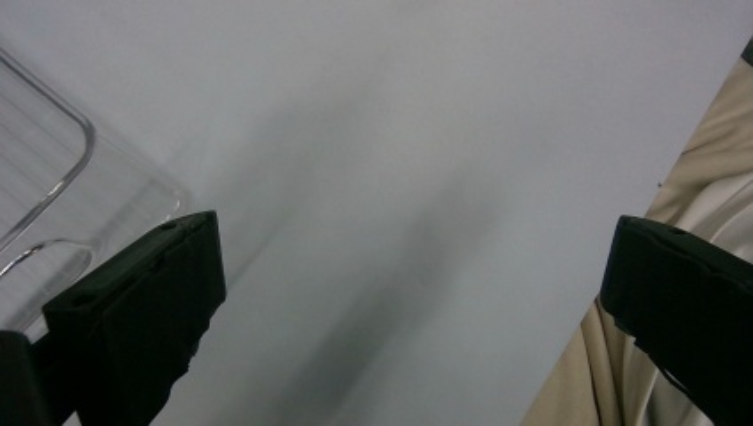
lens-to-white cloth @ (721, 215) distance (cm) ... 25.2
